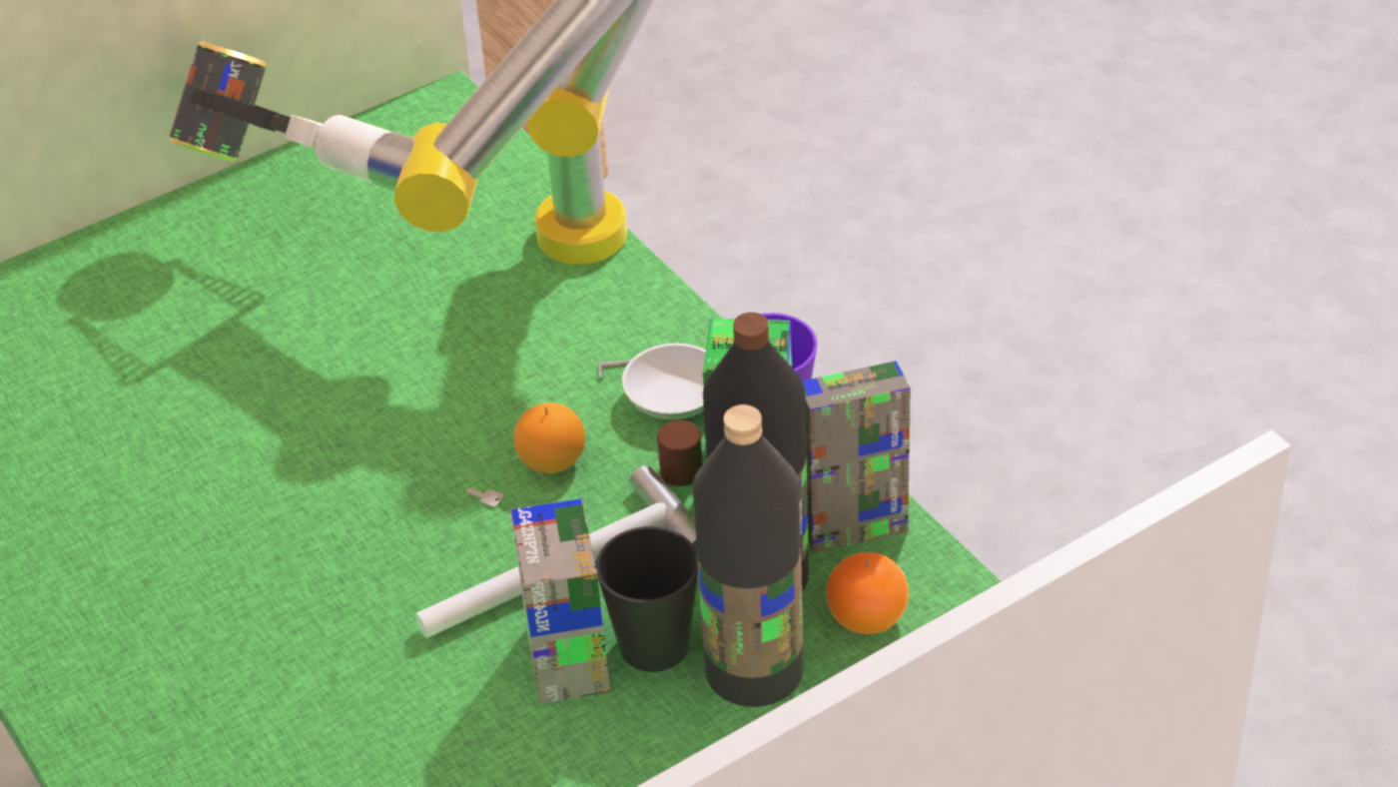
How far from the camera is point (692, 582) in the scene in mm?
2146

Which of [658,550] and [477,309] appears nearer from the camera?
[658,550]

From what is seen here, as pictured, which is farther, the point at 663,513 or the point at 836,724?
the point at 663,513

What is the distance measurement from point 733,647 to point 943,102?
6.958ft

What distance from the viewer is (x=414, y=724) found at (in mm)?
2181

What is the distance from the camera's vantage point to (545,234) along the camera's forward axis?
2.614 m

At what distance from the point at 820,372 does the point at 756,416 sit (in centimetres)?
164.4

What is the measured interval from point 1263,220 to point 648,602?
1992 millimetres

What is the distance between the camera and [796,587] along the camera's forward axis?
6.912 feet

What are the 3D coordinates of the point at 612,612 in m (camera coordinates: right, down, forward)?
(-0.076, 0.192, 2.167)

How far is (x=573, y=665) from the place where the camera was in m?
2.164

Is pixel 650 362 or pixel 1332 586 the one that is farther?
pixel 1332 586

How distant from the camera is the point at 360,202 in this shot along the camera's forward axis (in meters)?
2.719

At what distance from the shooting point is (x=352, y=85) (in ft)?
9.223

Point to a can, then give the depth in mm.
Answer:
[224,82], 2555 mm

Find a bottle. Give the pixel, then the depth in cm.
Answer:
[749,565], 205.2 cm

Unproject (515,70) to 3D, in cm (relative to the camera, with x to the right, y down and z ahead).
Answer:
(-17.6, -31.1, 238.2)

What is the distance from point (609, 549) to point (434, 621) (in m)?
0.183

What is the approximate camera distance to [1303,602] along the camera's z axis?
3.268m
